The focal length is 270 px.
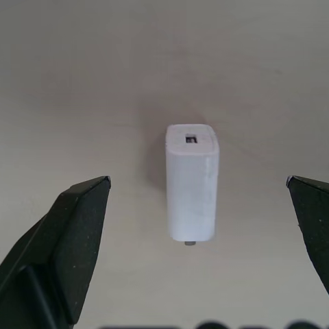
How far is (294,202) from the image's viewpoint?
96 millimetres

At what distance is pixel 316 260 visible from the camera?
0.082 metres

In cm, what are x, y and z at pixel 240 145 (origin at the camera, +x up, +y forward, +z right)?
(1.1, 14.5, 4.1)

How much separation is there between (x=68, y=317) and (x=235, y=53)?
120mm

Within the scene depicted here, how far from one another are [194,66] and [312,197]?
79 mm

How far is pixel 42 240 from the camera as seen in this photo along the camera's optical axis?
0.063m

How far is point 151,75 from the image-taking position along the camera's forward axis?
131mm

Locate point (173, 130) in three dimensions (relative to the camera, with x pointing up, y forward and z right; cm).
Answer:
(1.7, 13.3, 0.5)

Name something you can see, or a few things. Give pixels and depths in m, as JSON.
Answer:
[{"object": "white charger", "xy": [191, 181], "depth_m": 0.117}]

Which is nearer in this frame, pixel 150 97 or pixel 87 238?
pixel 87 238

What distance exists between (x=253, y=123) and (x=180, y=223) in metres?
0.064

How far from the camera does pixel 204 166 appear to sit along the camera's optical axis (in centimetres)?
11.5

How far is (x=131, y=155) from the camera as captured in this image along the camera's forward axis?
15.2cm

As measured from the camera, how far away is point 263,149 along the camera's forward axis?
5.74 inches

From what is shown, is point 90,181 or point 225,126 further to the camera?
point 225,126

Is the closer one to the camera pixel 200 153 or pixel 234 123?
pixel 200 153

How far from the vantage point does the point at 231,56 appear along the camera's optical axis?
0.124 metres

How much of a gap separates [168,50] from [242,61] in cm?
3.5
